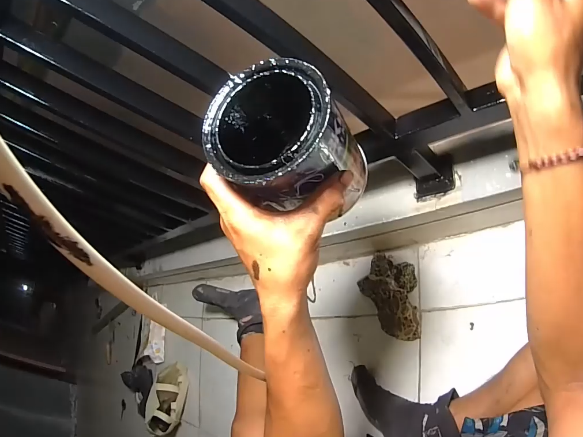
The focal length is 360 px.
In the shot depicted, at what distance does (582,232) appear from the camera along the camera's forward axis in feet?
0.51

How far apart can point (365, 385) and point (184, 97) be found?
575 millimetres

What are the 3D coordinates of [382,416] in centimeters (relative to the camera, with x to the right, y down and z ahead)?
(15.0, 35.2, 54.5)

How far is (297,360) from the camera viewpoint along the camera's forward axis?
0.915ft

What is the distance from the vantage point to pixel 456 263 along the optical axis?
0.59m

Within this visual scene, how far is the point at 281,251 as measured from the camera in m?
0.26

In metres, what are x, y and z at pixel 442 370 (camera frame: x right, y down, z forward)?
(0.264, 0.277, 0.555)

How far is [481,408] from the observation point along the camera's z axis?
0.42 m

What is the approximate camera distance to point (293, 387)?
0.28 meters

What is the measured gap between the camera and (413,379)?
587 millimetres

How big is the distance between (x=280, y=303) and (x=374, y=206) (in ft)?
1.25

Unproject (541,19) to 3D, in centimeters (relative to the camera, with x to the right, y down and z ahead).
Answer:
(12.7, -10.5, 12.9)

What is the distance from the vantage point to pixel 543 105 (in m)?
0.15

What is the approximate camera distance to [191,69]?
34.9cm
